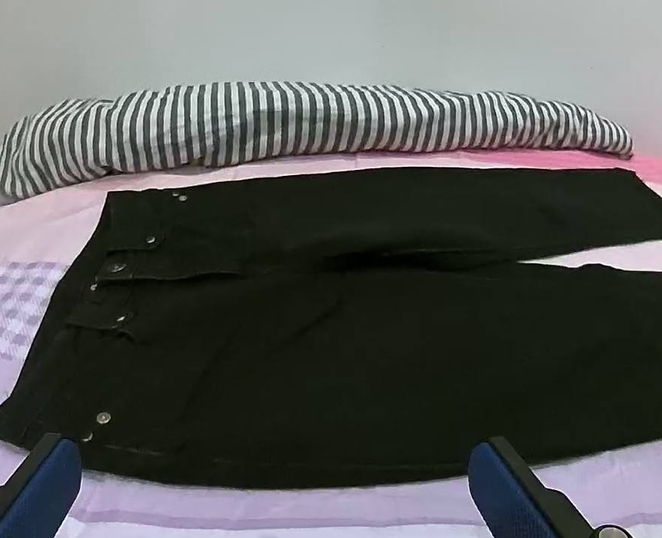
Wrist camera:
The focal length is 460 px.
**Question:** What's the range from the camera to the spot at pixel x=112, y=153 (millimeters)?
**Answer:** 543 mm from the camera.

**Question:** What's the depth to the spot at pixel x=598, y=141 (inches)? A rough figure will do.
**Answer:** The camera is 26 in from the spot at pixel x=598, y=141.

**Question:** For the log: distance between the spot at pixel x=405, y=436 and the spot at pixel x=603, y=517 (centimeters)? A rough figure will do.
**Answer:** Looks like 14 cm.

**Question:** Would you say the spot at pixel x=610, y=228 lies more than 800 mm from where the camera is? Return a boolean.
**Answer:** False

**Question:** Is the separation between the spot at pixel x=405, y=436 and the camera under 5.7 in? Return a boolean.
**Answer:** False

